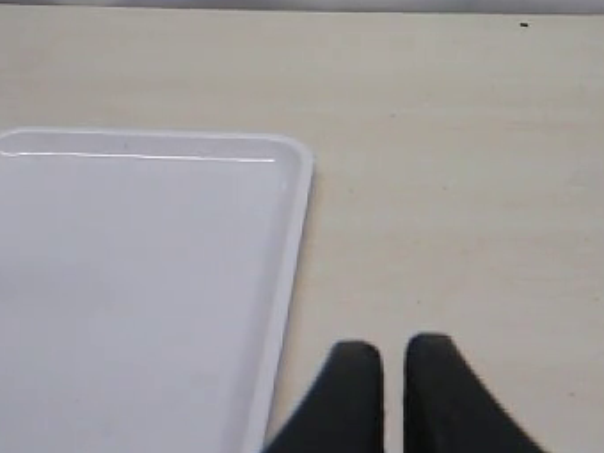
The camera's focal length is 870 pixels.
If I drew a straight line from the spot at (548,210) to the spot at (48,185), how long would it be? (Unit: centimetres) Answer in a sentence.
The segment joining the spot at (548,210) and the spot at (48,185) has a length of 26.3 centimetres.
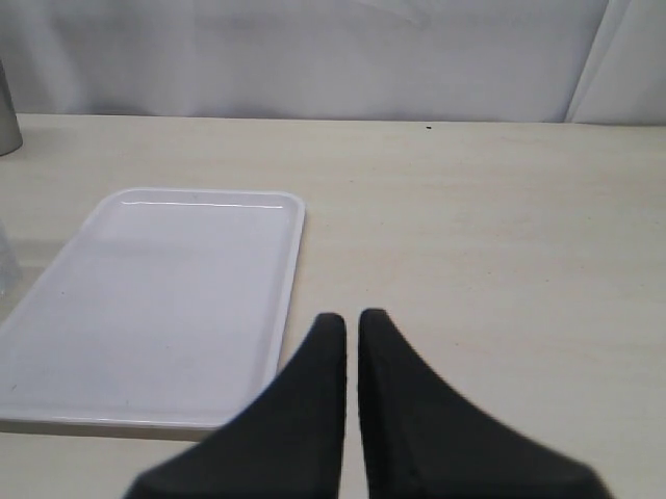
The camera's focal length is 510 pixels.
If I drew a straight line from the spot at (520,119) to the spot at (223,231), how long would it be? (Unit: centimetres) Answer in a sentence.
The segment joining the spot at (520,119) and the spot at (223,231) has a length of 42.6 centimetres.
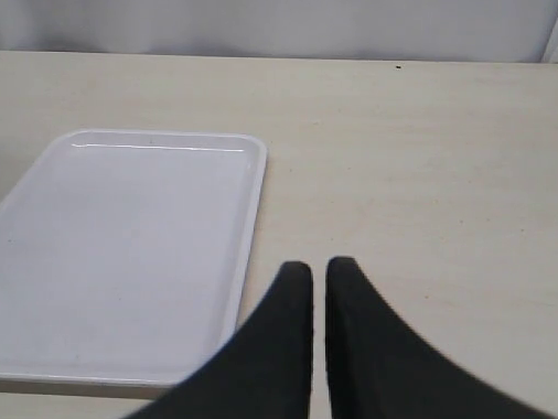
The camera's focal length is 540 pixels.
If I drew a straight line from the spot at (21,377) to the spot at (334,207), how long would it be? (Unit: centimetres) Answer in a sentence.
The segment joining the spot at (21,377) and the spot at (334,207) has a length of 23.3 centimetres.
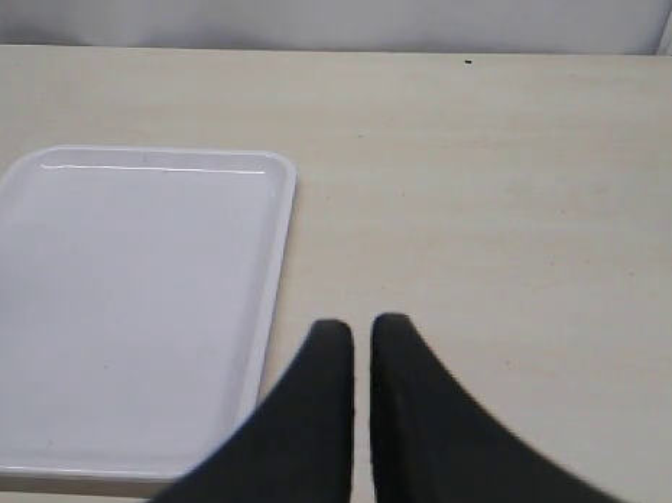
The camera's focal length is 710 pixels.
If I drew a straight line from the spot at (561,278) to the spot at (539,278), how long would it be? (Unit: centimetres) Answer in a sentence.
The segment joining the spot at (561,278) and the spot at (539,278) has a length of 1.2 centimetres.
